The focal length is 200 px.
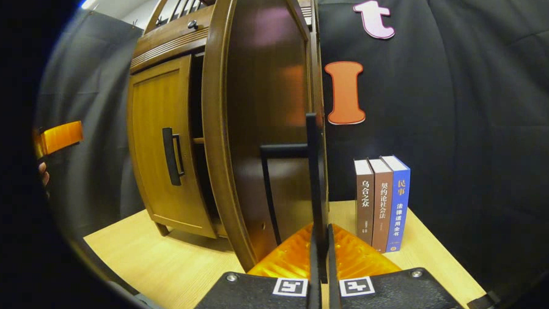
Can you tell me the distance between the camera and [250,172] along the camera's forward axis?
119 millimetres

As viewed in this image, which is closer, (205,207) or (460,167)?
(205,207)

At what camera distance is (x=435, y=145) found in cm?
53.9

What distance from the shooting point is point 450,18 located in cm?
40.9

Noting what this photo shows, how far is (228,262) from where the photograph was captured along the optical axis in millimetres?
307

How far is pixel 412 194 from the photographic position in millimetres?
592

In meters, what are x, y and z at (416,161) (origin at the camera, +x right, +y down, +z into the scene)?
(0.504, 0.043, 0.567)

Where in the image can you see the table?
(168,265)

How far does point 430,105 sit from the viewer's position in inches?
20.48

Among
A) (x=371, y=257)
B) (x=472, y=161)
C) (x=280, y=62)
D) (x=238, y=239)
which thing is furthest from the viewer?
(x=472, y=161)

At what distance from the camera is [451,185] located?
54.4 centimetres

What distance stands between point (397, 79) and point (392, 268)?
0.699m

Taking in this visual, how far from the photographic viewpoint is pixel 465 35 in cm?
38.5

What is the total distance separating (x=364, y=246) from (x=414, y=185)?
0.678m

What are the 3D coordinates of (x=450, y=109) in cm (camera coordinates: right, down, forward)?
(66.0, -18.1, 50.0)

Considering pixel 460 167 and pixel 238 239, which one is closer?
pixel 238 239

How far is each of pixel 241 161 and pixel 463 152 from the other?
85.7 centimetres

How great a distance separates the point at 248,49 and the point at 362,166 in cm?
26.2
